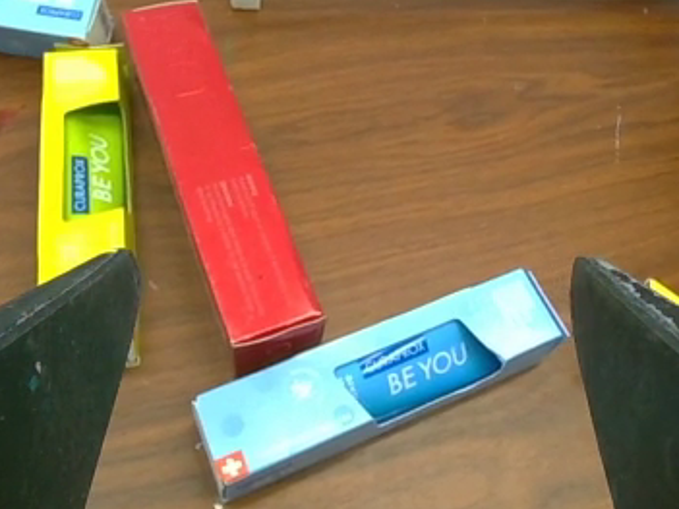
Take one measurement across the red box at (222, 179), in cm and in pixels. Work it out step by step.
Physical size ≈ 4.0 cm
Endpoints: (178, 195), (264, 166)
Apparent size = √((264 − 178)² + (195 − 166)²) = 91 px
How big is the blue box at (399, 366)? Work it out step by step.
Physical size ≈ 16.1 cm
Endpoints: (205, 452), (547, 302)
Apparent size = √((547 − 205)² + (452 − 302)²) = 373 px
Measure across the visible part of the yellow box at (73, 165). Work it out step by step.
Physical size ≈ 4.2 cm
Endpoints: (39, 165), (130, 165)
Apparent size = 130 − 39 = 91 px
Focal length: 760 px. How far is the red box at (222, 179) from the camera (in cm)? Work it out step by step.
Distance = focal length × physical size ÷ apparent size = 760 × 4.0 ÷ 91 = 33.4 cm
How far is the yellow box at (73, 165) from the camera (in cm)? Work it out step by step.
Distance = focal length × physical size ÷ apparent size = 760 × 4.2 ÷ 91 = 35.1 cm
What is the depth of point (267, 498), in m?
0.310
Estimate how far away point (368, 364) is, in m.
0.318
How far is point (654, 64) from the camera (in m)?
0.501
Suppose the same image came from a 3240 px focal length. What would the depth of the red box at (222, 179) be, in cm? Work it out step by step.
Distance = focal length × physical size ÷ apparent size = 3240 × 4.0 ÷ 91 = 142.4 cm
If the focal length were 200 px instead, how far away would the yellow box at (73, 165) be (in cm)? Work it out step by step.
Distance = focal length × physical size ÷ apparent size = 200 × 4.2 ÷ 91 = 9.2 cm
